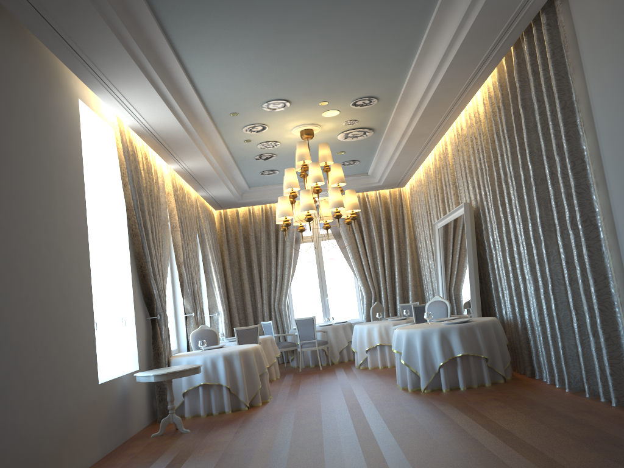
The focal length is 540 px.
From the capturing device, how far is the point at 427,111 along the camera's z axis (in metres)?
8.38

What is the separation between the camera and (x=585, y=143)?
5.33 meters

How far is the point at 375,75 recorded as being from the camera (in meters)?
7.42

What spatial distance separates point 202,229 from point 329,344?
385 centimetres

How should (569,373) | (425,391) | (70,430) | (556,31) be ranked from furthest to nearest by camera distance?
(425,391)
(569,373)
(556,31)
(70,430)

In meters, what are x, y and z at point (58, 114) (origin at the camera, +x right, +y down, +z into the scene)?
(-2.69, -1.26, 5.73)

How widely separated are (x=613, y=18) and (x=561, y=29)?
0.80 meters

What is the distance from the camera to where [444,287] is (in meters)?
10.3

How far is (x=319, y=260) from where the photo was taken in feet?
46.9

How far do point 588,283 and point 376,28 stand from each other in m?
3.60

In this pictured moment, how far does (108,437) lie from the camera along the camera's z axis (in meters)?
6.00

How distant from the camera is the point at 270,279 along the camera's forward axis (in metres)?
13.9

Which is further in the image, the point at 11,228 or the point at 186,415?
the point at 186,415

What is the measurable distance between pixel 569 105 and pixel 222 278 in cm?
939

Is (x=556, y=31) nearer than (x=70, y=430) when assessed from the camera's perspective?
No

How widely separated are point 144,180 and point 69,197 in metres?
2.49

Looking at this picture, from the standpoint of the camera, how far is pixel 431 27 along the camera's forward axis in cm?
616

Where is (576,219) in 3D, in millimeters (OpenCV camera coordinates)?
(2790, -151, 5695)

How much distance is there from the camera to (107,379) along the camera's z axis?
6298 mm

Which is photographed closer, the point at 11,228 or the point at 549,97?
the point at 11,228

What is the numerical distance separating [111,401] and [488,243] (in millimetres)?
5833

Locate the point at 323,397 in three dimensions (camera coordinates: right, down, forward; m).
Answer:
(0.17, 2.35, 7.77)

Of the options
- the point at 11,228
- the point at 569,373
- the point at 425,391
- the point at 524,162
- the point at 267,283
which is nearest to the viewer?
the point at 11,228
